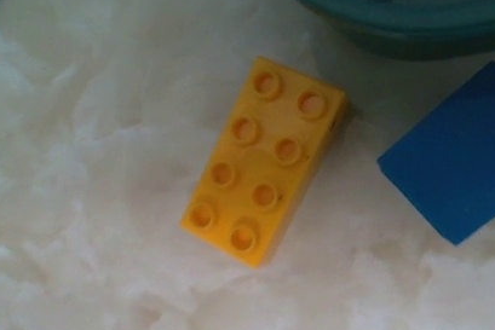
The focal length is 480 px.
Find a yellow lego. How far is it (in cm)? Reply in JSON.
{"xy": [266, 158], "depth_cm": 15.5}
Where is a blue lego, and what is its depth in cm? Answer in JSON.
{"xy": [479, 152], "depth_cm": 12.3}
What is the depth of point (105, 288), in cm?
20.0
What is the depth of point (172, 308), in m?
0.190
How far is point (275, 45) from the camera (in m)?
0.172
